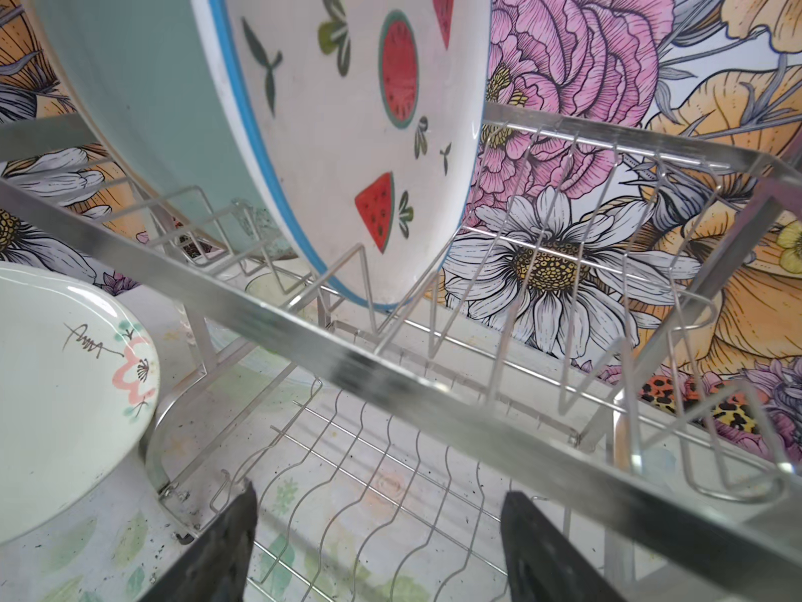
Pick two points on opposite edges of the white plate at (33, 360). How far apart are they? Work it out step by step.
Real span ≈ 18.2 cm
Edges: (33, 268), (33, 528)
Span in the image = 528 - 268 = 260 px
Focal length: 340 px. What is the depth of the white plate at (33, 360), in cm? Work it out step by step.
Distance from the camera = focal length · real span / span in the image = 340 · 18.2 / 260 = 23.8 cm
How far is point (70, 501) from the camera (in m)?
0.199
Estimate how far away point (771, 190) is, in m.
0.181
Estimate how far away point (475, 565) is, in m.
0.325
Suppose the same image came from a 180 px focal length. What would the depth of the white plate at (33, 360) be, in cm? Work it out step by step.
Distance from the camera = focal length · real span / span in the image = 180 · 18.2 / 260 = 12.6 cm
